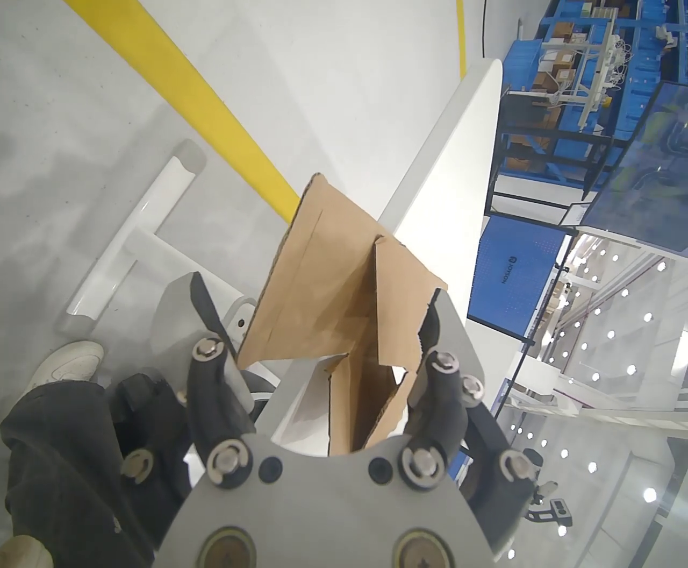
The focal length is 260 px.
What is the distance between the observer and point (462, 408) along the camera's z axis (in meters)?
0.075

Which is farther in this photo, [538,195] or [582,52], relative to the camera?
[538,195]

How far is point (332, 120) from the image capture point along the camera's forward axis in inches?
34.65

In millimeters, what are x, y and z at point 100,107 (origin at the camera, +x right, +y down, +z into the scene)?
(-416, -330, 428)

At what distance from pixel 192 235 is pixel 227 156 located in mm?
222

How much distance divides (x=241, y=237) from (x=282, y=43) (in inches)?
20.76

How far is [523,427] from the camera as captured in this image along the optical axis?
18.185 ft

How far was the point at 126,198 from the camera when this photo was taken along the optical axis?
0.516 meters

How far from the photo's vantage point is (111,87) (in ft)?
1.411

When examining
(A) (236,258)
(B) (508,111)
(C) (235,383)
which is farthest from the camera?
(B) (508,111)

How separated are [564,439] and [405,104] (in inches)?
281.28

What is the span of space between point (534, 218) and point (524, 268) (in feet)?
2.366

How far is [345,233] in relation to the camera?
0.387 ft

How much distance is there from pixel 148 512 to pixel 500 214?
14.650 ft

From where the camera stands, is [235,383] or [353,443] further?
[353,443]

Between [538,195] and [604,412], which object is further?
[604,412]

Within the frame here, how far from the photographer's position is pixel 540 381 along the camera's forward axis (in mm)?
4271

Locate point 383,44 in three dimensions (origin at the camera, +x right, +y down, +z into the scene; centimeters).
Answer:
(20.6, -91.6, 91.5)

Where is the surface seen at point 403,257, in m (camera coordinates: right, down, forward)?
(0.042, -0.017, 0.144)

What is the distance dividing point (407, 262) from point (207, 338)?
11.0 centimetres

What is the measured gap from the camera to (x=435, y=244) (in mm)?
225

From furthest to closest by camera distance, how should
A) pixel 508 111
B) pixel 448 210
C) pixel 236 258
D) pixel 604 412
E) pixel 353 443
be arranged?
pixel 604 412
pixel 508 111
pixel 236 258
pixel 448 210
pixel 353 443

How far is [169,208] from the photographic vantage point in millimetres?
578
